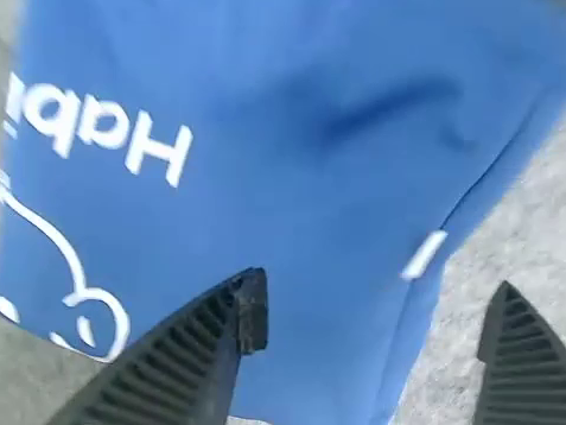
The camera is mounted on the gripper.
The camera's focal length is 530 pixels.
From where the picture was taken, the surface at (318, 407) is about 186 millimetres away.
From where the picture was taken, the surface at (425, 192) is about 177 millimetres away.
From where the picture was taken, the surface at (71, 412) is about 85 millimetres away.
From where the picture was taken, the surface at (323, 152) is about 179 millimetres away.
